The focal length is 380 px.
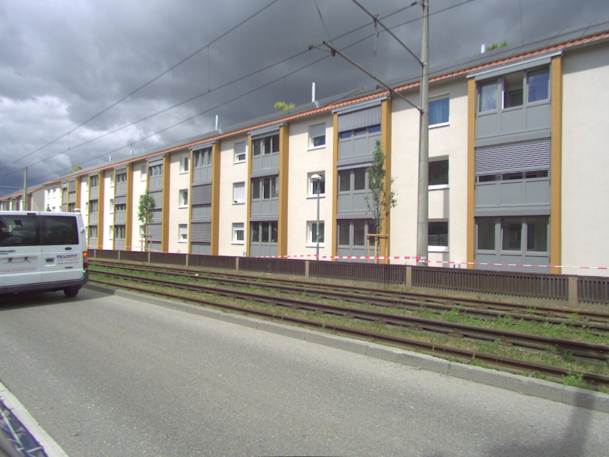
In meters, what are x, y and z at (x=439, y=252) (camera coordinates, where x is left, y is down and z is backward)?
(-5.74, 0.99, -16.19)

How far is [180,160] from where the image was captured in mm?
30412

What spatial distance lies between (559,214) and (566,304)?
5550mm

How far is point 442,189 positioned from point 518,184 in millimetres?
3014

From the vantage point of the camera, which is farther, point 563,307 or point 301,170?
point 301,170

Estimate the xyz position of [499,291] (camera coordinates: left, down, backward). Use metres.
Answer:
(-4.93, 1.54, -9.60)

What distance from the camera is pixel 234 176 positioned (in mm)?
25575

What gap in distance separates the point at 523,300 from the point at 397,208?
8677 mm

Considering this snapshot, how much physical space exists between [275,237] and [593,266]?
1649 centimetres

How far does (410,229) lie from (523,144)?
5507 millimetres

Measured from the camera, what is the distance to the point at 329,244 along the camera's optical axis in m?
20.1

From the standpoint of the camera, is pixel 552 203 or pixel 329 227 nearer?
pixel 552 203

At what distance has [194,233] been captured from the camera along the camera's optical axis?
92.5 feet

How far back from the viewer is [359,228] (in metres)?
20.3

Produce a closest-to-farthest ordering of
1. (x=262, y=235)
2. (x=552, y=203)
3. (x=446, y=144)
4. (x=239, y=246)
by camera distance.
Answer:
(x=552, y=203), (x=446, y=144), (x=262, y=235), (x=239, y=246)

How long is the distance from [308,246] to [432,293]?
11.2 metres

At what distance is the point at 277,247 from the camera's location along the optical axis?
72.8 ft

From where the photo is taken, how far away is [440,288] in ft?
34.9

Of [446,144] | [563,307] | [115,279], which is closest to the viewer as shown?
[563,307]

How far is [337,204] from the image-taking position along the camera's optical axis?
19284 mm

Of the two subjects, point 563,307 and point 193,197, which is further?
point 193,197

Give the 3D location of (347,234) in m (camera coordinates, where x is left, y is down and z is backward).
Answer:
(-2.24, 0.30, -19.91)

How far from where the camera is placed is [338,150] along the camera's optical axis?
19.4 m
